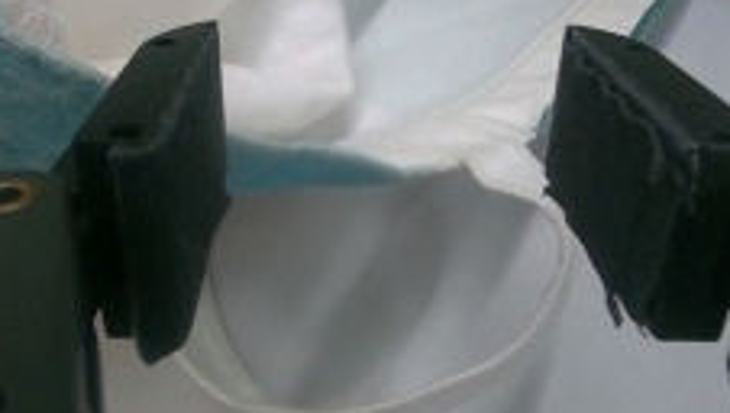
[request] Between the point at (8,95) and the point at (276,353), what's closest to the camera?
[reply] The point at (8,95)
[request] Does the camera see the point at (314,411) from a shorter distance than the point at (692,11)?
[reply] Yep
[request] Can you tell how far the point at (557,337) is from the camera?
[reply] 7.7 inches
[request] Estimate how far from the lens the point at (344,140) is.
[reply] 7.9 inches
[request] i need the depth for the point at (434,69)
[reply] 8.6 inches
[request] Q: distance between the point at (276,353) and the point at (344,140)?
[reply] 2.4 inches
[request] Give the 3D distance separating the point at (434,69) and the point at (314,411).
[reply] 4.3 inches
